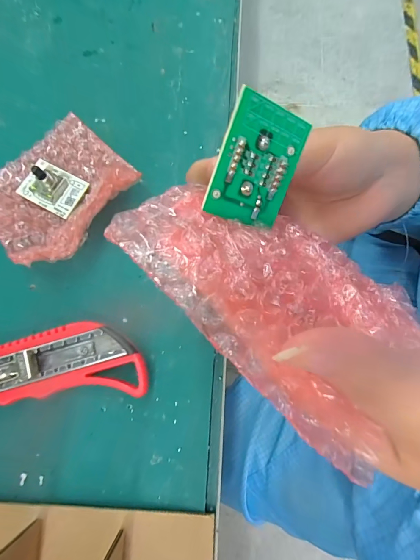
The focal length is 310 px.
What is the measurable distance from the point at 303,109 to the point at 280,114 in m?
1.27

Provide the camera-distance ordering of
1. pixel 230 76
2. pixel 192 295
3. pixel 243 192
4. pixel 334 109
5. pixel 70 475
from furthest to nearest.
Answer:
1. pixel 334 109
2. pixel 230 76
3. pixel 70 475
4. pixel 243 192
5. pixel 192 295

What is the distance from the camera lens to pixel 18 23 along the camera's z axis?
0.869 ft

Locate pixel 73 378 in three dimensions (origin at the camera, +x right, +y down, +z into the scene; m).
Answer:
(-0.078, 0.056, 0.176)

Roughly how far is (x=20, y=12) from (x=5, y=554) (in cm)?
38.2

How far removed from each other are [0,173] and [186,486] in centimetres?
23.8

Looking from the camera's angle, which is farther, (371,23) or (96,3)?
(371,23)

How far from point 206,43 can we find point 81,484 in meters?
0.33

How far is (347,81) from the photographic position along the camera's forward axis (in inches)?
47.02

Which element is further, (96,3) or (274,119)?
(96,3)

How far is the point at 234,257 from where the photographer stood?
101 mm

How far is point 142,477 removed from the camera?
0.583 feet

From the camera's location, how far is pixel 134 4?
0.891 feet

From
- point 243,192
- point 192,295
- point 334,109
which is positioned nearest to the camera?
point 192,295

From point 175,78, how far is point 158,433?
26.2cm

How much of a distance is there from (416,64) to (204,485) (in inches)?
66.72

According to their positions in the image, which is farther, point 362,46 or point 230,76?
point 362,46

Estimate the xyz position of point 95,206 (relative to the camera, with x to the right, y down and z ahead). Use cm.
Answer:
(-7.0, -4.4, 18.9)

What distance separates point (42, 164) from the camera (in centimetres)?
21.5

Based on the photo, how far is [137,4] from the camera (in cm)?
27.1

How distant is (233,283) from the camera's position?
3.77 inches

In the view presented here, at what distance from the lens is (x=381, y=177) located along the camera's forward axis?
0.560 ft

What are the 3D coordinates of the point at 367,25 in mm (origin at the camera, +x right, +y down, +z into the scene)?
(666, -1078, 1314)
